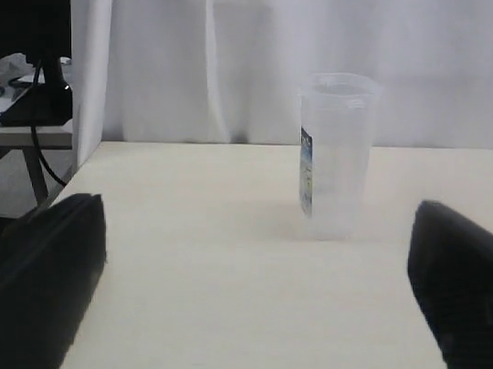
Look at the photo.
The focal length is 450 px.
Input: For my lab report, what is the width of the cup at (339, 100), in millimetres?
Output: Probably around 68 mm.
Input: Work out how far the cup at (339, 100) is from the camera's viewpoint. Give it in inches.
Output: That's 16.4 in.
